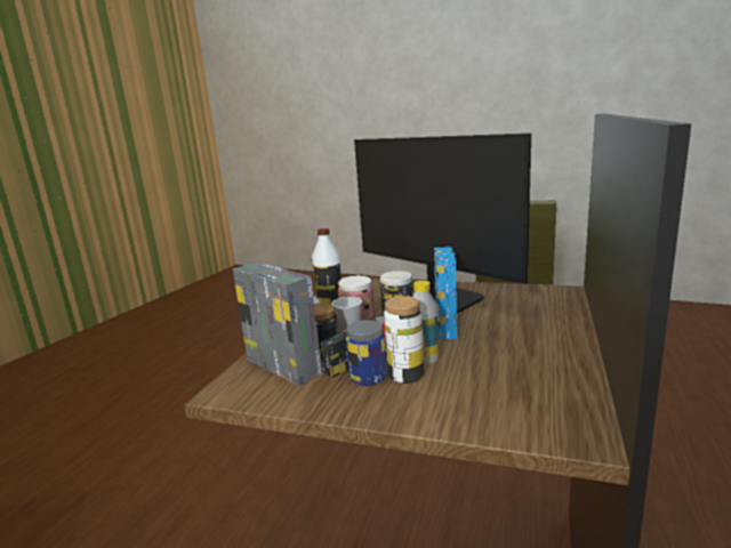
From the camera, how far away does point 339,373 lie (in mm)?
952

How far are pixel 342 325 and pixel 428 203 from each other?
0.384 m

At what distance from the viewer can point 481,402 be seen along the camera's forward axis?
827 mm

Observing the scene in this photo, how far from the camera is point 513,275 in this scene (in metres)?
1.105

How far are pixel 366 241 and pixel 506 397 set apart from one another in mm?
715

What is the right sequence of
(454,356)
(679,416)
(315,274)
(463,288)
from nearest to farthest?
(454,356)
(315,274)
(463,288)
(679,416)

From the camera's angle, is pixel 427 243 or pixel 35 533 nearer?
pixel 427 243

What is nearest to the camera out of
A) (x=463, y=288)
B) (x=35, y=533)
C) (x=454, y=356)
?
(x=454, y=356)

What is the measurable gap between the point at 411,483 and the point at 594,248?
1.078 metres

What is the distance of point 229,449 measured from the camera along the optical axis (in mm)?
1995

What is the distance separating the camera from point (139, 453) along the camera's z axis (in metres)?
2.010

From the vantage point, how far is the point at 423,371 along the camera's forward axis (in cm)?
91.2

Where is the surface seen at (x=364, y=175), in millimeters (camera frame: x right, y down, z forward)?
(-2, -277, 1364)

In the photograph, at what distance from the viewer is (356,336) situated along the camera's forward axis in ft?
2.869

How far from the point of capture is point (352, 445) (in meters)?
1.958

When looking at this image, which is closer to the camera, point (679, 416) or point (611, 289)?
point (611, 289)

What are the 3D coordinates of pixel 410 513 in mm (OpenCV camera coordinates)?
(149, 789, 1604)

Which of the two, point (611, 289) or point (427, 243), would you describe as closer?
point (611, 289)

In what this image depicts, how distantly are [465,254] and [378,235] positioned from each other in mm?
295

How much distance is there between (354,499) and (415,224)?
100.9cm

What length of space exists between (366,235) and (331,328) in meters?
0.485

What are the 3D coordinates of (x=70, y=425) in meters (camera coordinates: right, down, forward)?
(-1.365, 0.700, 2.250)

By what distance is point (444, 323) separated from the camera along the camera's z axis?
1055 mm
